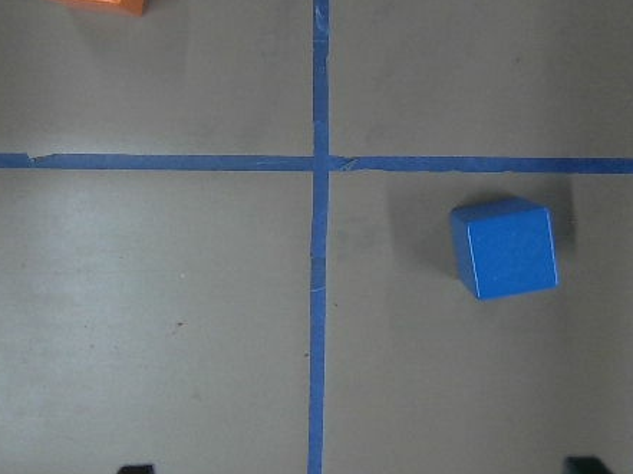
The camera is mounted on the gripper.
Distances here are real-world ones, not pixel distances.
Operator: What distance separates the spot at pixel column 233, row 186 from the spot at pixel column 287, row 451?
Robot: Straight line: 191mm.
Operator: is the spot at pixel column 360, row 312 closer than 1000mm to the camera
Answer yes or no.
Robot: Yes.
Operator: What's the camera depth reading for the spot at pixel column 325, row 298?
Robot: About 452mm from the camera.
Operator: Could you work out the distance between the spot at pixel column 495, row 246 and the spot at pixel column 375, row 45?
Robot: Around 147mm, point to point.
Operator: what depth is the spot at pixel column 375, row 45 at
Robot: Estimated at 424mm.
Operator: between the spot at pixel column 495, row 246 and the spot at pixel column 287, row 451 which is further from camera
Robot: The more distant is the spot at pixel column 287, row 451.
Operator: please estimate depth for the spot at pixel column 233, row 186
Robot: That's 438mm.
